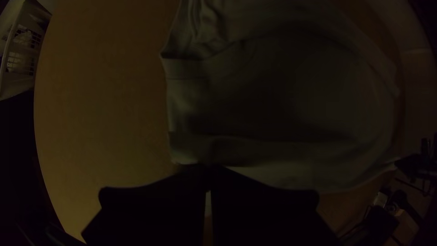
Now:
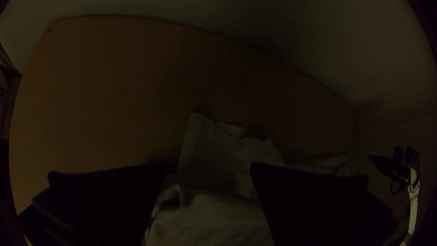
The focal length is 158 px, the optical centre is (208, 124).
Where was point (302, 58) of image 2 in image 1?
out of view
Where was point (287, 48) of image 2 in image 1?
out of view
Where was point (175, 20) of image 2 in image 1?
out of view
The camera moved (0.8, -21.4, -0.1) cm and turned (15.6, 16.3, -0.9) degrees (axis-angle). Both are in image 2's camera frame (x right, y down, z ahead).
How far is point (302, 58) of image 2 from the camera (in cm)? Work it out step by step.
In image 1: out of view, so can't triangulate
Depth ≈ 33.5 cm
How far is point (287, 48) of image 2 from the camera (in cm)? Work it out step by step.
In image 1: out of view, so can't triangulate
Depth ≈ 30.6 cm
